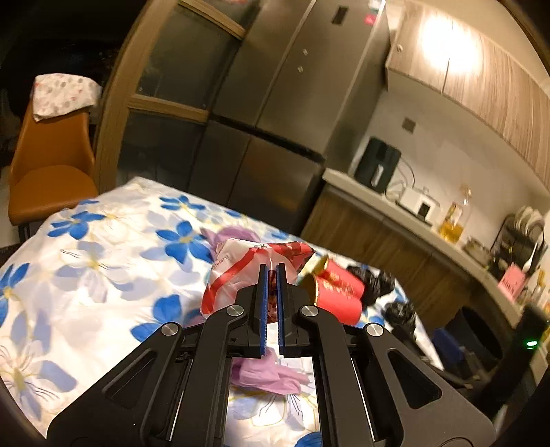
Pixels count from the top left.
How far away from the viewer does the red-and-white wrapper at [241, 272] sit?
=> Looking through the camera, the red-and-white wrapper at [241, 272] is about 14.0 centimeters away.
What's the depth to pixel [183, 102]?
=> From the look of it, pixel [183, 102] is 97.6 centimeters from the camera.
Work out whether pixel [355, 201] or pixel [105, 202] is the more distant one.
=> Between pixel [105, 202] and pixel [355, 201], the one that lies farther from the camera is pixel [355, 201].
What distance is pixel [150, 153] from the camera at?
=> The distance from the camera to pixel [150, 153] comes out to 96.5 centimeters.
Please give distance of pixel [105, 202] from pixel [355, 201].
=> Measured in 3D, the distance from pixel [105, 202] to pixel [355, 201] is 90.6 centimeters.
